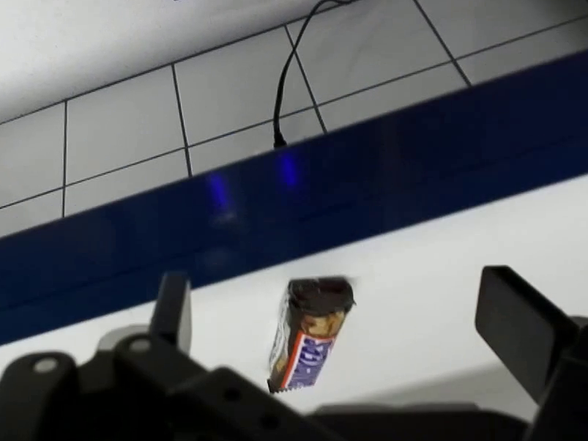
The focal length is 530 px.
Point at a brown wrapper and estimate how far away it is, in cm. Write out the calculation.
Pixel: (308, 333)
Endpoints: (277, 328), (335, 340)
Span in the image = √((335 - 277)² + (340 - 328)²) = 59 px
Real span ≈ 3.3 cm
Distance from the camera = focal length × real span / span in the image = 530 × 3.3 / 59 = 29.6 cm
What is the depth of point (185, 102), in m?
0.87
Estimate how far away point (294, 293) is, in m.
0.28
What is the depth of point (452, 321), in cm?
34.1
